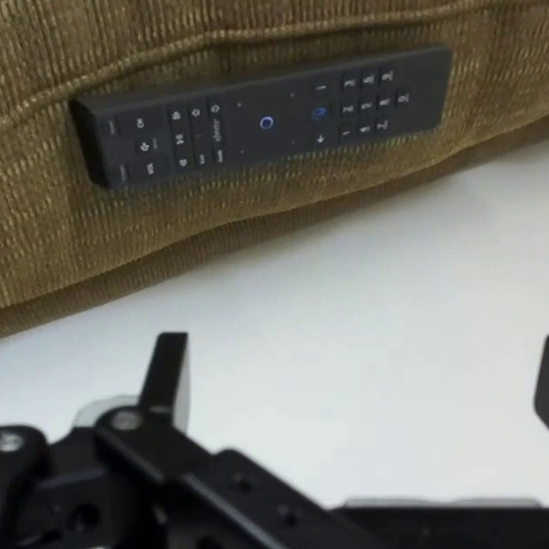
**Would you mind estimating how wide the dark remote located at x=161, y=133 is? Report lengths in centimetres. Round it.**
Looks like 4 cm.

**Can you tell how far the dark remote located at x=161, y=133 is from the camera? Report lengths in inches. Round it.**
That's 12 in.

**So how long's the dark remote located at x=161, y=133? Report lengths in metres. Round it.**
0.19 m or so.

